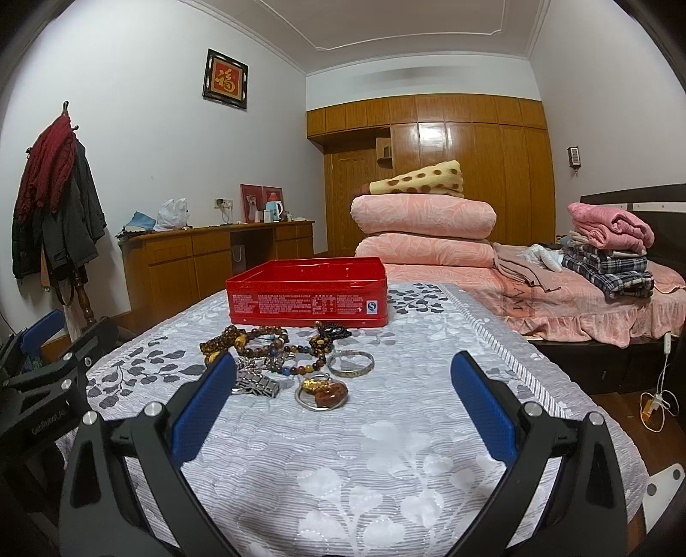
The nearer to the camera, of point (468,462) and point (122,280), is point (468,462).
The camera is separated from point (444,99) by 2.81 metres.
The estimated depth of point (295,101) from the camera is 3.25 metres.
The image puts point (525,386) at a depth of 0.19 metres.
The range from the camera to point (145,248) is 1.27 metres.
